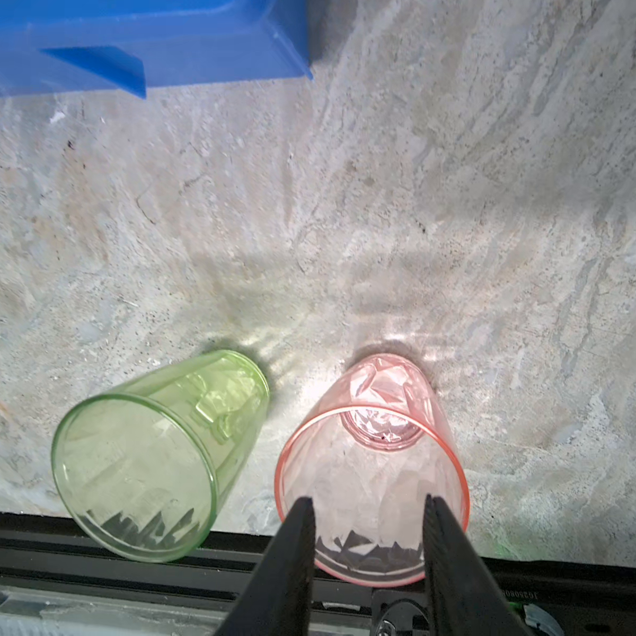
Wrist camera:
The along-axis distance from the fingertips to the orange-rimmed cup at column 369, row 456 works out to 0.113 meters.
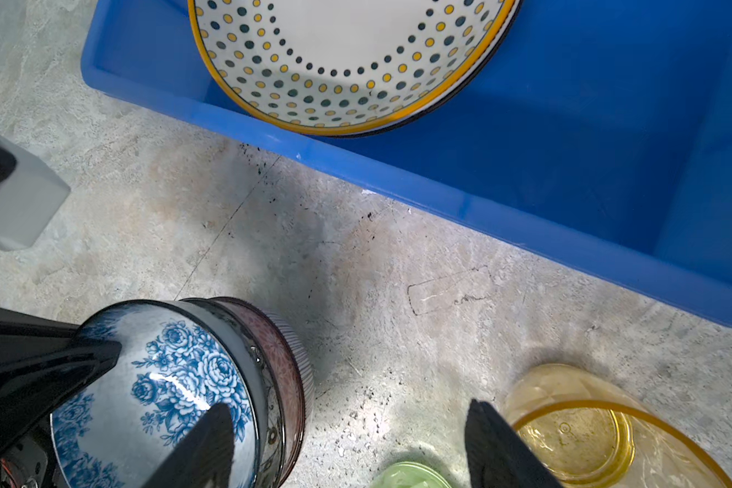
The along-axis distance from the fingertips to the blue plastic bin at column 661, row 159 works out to 0.128 meters.
